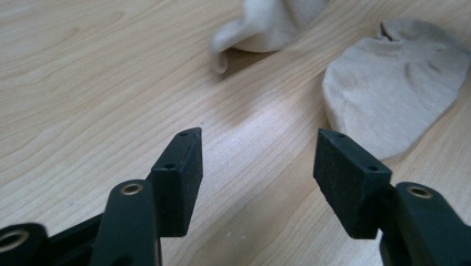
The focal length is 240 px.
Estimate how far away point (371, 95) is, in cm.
18.0
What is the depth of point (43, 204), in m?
0.129
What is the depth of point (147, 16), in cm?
22.8
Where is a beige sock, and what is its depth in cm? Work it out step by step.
Position in the image: (394, 78)
Edge pixels: (354, 45), (433, 121)
Apparent size = √((433 − 354)² + (121 − 45)²) = 110 px
Physical size ≈ 8.8 cm
Depth = focal length × physical size ÷ apparent size = 240 × 8.8 ÷ 110 = 19.2 cm
